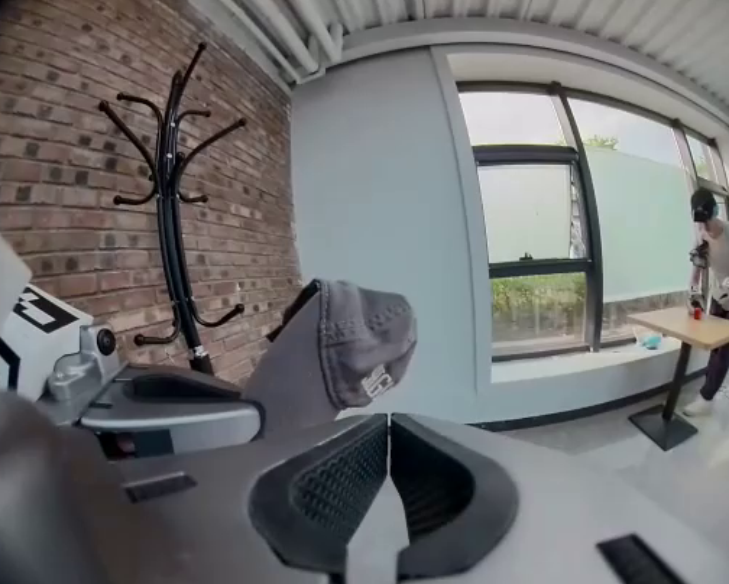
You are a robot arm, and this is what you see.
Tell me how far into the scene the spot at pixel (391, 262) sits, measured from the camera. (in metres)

1.27

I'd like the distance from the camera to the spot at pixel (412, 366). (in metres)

1.30

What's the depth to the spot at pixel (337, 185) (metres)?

1.31

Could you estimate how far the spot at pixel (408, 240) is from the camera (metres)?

1.23

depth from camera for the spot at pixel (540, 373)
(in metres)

1.11

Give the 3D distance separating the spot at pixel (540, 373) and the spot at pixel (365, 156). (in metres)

1.80

